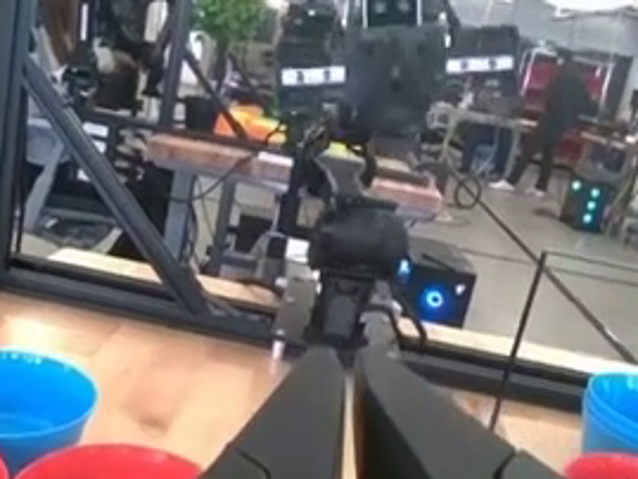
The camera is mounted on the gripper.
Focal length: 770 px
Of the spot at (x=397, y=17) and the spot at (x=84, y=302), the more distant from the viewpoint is the spot at (x=84, y=302).
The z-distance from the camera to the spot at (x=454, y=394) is 0.696 m.
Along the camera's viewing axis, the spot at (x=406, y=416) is 0.084 m out.
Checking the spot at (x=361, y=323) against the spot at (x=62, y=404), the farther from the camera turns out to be the spot at (x=361, y=323).
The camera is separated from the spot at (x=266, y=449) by 0.073 m.
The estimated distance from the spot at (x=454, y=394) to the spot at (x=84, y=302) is 0.362 m.
